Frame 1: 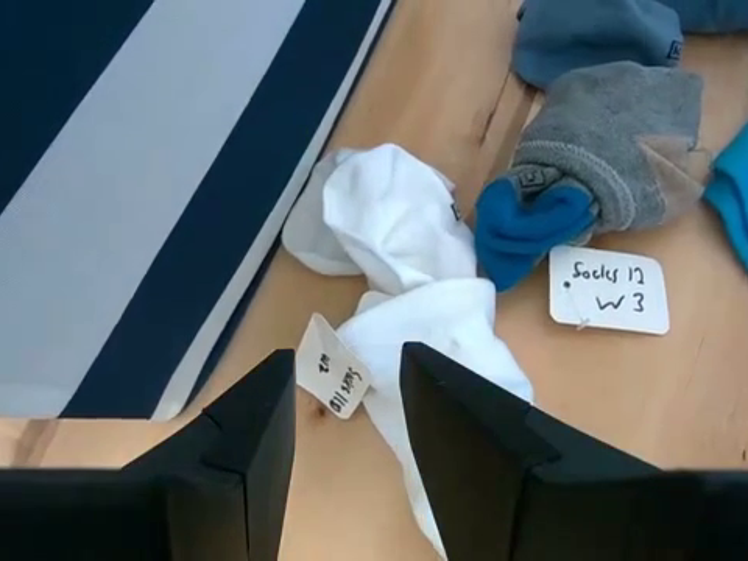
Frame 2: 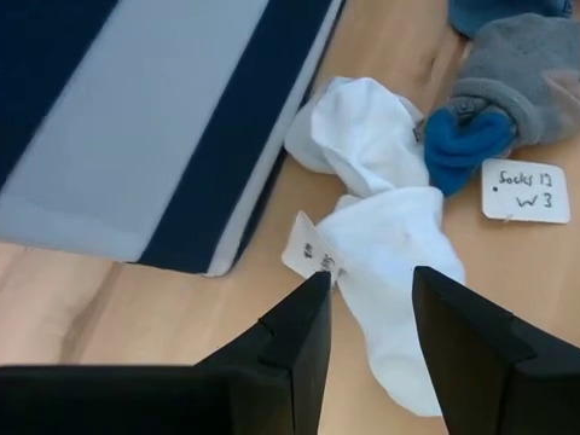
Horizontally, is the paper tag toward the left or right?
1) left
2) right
2
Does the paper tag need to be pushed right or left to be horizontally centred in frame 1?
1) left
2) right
1
